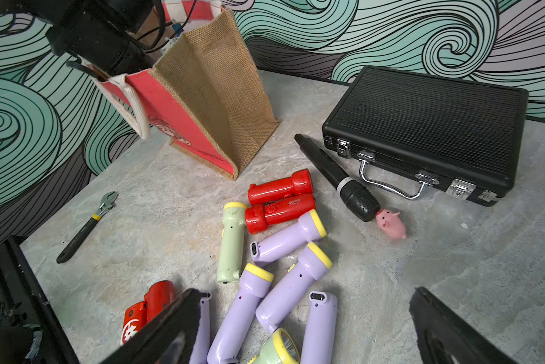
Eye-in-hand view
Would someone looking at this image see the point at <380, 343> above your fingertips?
No.
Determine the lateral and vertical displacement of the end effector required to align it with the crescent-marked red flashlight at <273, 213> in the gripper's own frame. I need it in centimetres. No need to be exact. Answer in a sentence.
To center the crescent-marked red flashlight at <273, 213> on the tool axis, the gripper moves 5 cm to the left and 13 cm down.
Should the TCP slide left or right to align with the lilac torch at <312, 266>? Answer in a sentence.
Compared with the jaws, the lilac torch at <312, 266> is off to the right.
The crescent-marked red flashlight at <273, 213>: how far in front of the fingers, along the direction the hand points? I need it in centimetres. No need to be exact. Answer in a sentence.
Along the tool axis, the crescent-marked red flashlight at <273, 213> sits beyond the tool tip by 24 cm.
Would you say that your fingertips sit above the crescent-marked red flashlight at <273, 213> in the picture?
No.
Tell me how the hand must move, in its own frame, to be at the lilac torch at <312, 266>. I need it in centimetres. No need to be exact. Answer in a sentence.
In the end effector's own frame, reaching the lilac torch at <312, 266> takes a move of 2 cm to the right, 15 cm down and 16 cm forward.
